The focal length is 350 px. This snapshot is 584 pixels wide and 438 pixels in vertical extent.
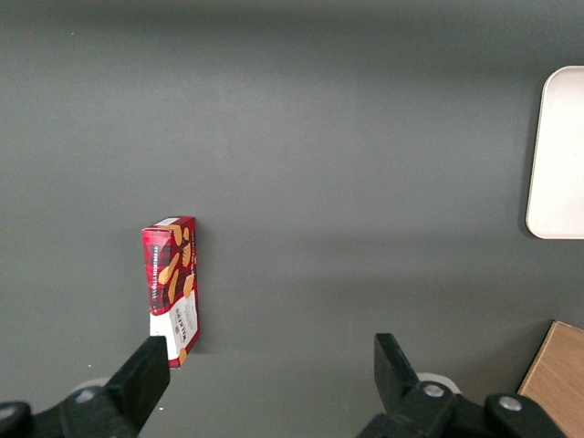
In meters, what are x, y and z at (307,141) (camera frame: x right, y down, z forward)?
(0.020, -0.124, 0.535)

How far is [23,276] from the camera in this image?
55.8 cm

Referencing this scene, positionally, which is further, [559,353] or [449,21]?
[559,353]

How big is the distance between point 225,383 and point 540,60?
27.76 inches

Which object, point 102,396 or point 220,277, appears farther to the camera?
point 220,277

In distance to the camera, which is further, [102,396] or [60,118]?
[60,118]

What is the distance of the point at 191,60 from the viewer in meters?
0.514

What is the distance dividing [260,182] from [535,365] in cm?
53.8

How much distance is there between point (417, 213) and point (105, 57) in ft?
1.708

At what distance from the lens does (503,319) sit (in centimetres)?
58.1

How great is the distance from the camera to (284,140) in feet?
1.751

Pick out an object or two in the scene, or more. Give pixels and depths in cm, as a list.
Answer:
- grey table (347,163): 54.1 cm
- red snack box (172,276): 48.4 cm
- tray (556,156): 54.3 cm
- cabinet (556,379): 54.2 cm

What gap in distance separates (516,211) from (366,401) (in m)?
0.402

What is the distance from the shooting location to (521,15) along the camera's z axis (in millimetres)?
512

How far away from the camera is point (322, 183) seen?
0.545 meters

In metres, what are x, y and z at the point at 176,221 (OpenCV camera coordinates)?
(-0.173, -0.004, 0.519)

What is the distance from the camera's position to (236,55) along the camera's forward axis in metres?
0.514

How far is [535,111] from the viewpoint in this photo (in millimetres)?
534
